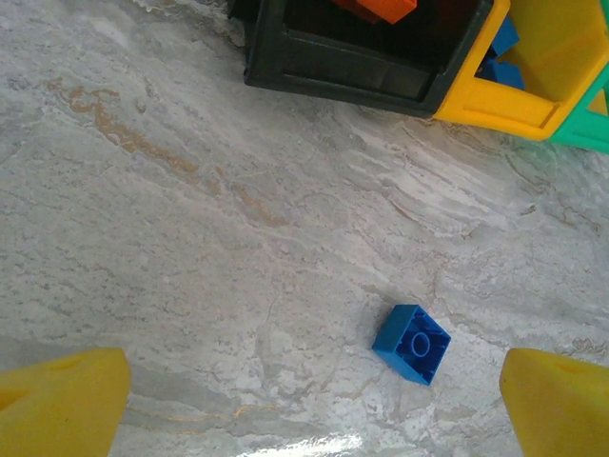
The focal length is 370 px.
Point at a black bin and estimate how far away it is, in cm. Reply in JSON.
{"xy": [307, 47], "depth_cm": 17.7}
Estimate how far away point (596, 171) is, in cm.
37.2
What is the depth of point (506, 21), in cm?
27.6
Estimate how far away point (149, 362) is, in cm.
16.2
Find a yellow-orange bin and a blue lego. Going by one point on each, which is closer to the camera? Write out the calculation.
Yellow-orange bin: pixel (561, 52), depth ~ 26.8 cm
Blue lego: pixel (411, 342), depth ~ 20.3 cm
Comparison: 20.3 < 26.8
Closer to the camera: blue lego
